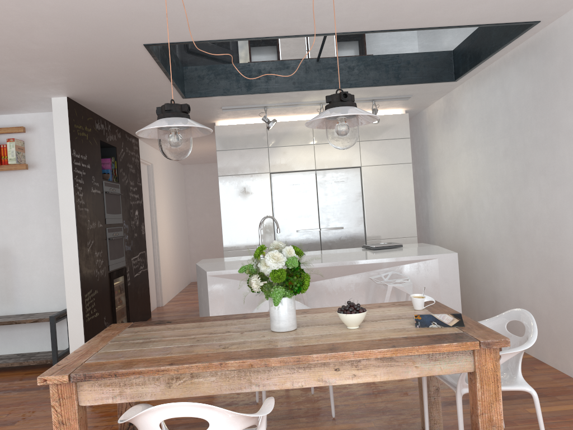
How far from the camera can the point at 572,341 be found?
138 inches

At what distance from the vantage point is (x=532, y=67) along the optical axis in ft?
12.3

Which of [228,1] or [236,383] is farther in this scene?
[228,1]

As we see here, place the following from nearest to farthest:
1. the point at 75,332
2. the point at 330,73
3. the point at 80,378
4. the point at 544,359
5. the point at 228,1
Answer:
the point at 80,378, the point at 228,1, the point at 544,359, the point at 75,332, the point at 330,73

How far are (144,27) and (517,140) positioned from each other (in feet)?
9.81

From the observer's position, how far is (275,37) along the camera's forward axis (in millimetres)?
3353

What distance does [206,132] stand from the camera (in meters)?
2.54

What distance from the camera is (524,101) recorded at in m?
3.91

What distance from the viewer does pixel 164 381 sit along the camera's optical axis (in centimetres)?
202

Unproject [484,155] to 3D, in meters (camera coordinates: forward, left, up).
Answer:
(4.69, -1.87, 0.56)

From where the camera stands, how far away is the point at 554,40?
3.45 m

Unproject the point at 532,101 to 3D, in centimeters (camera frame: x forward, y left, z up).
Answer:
(379, -188, 87)

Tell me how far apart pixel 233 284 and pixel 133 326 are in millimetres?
1454

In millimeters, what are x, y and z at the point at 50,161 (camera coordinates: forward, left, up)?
(5026, 2395, 541)

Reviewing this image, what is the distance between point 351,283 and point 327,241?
1.88m

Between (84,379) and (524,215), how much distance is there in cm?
349

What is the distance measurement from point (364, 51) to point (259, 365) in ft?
11.9

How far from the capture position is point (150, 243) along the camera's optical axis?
760 cm

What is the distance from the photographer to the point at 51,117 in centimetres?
503

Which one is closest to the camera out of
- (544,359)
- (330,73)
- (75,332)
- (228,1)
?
(228,1)

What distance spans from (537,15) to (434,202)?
311cm

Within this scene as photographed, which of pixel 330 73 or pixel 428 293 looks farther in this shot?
pixel 330 73

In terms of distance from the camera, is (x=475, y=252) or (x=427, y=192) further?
(x=427, y=192)
